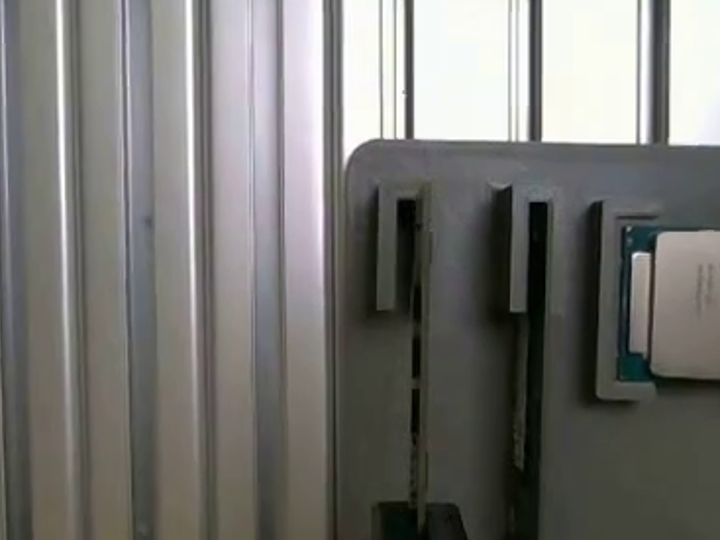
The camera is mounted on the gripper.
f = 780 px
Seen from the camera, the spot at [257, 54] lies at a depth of 0.24 m.
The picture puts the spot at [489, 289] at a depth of 0.23 m.
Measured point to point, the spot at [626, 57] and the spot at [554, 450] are 0.12 m apart.
